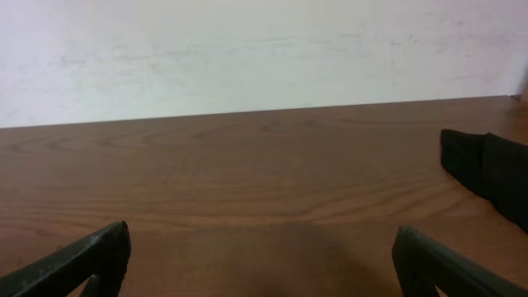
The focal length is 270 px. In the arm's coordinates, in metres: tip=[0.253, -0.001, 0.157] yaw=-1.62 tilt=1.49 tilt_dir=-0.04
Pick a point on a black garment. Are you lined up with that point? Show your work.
Black garment: pixel (484, 159)
Going straight down, the gripper lands: below the picture
Gap right in the picture ≈ 0.302 m
Gap up in the picture ≈ 0.262 m
Picture right, in the arm's axes = (cos(yaw), sin(yaw)) = (cos(-1.62), sin(-1.62)) = (-0.049, -0.999)
Picture up, in the arm's axes = (-sin(yaw), cos(yaw)) = (0.999, -0.049)
Move = gap right × picture right + gap up × picture up = 0.302 × (-0.049, -0.999) + 0.262 × (0.999, -0.049) = (0.247, -0.315) m
New position = tip + move = (0.253, -0.001) + (0.247, -0.315) = (0.500, -0.316) m
Length of the move = √(0.247² + (-0.315)²) = 0.400 m
Lined up (within 0.02 m)? 0.400 ≥ 0.02, so no
